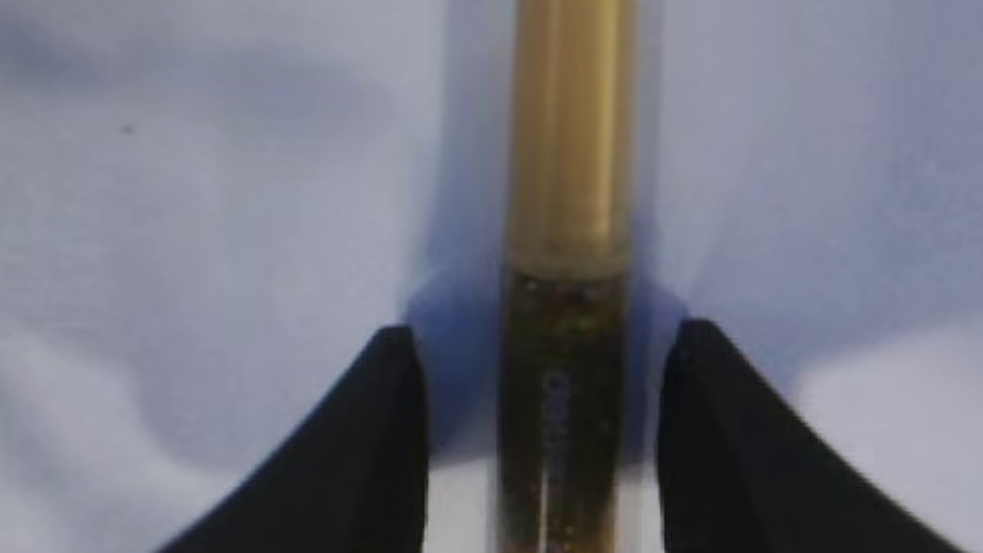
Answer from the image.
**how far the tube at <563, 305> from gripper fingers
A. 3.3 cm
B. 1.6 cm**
B

